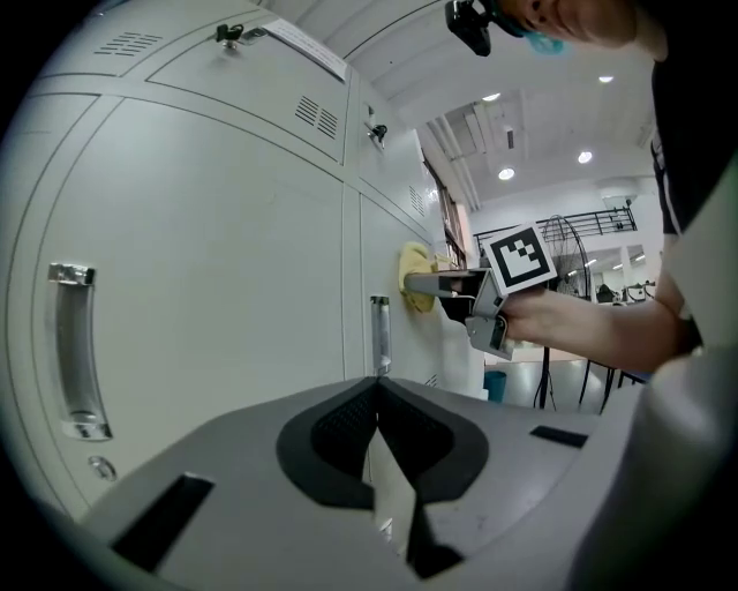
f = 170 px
Is the surface at (346, 313) nearer the camera than the cloth at (411, 256) is? Write 1 for yes and 0 for no.
1

Work out how far the cloth at (411, 256) is from the vertical handle at (379, 328).
12.6 centimetres

Find the distance between the surface at (359, 410) and the surface at (458, 184).
523.5 centimetres

